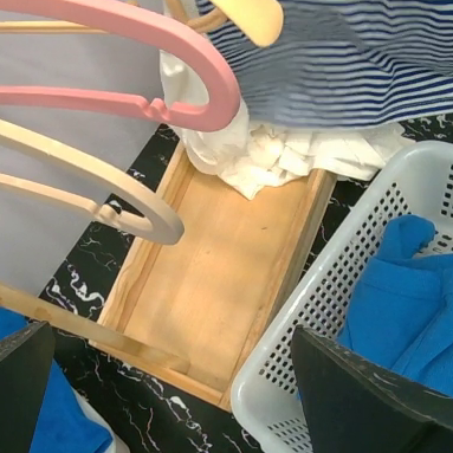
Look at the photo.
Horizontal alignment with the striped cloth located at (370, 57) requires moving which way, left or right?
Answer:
The striped cloth located at (370, 57)? right.
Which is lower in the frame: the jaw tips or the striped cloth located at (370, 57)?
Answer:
The jaw tips are lower in the frame.
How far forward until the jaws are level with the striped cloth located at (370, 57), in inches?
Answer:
Still 13.5 in.
